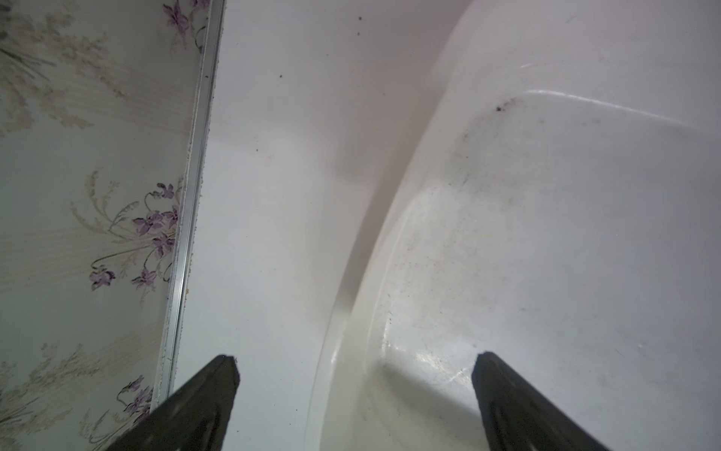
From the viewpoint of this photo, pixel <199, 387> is 7.6 centimetres away.
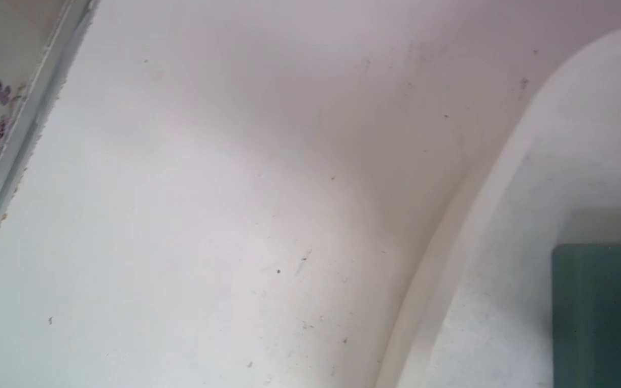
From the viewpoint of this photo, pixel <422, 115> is 22.6 centimetres away.
